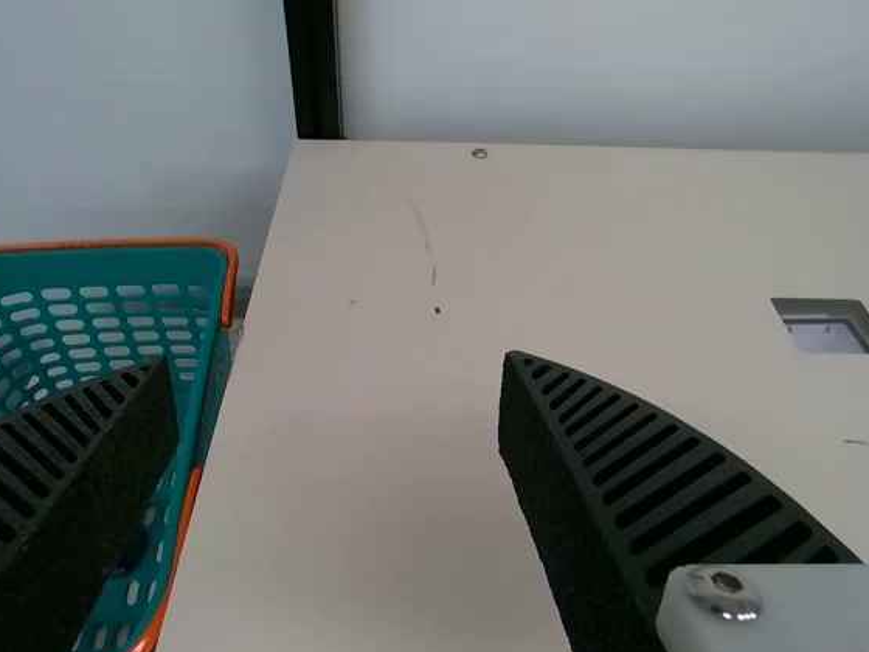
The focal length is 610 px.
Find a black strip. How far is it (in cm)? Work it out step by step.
Location: (315, 65)
Edge pixels: (291, 71), (337, 68)
Apparent span = sqrt((337 - 291)^2 + (71 - 68)^2) = 46 px
True span ≈ 3.9 cm
Distance = focal length * true span / apparent span = 610 * 3.9 / 46 = 51.7 cm
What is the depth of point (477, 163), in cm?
51.2
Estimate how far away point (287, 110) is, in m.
0.568
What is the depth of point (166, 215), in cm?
65.6
